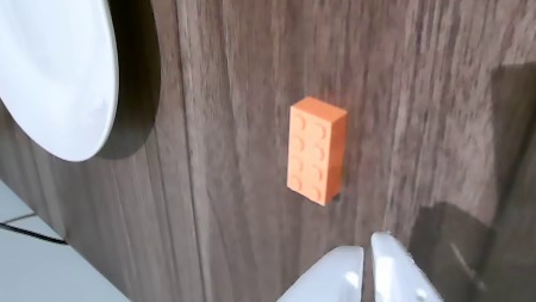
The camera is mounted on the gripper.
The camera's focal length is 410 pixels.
Tell me the width of the orange lego block in the real world. Give it in centimeters. Leave out the unit.
1.9
What is the longest measurement of the orange lego block in centimeters? Leave out the unit.
3.4
Which has the larger depth value, the orange lego block or the white plate?
white plate
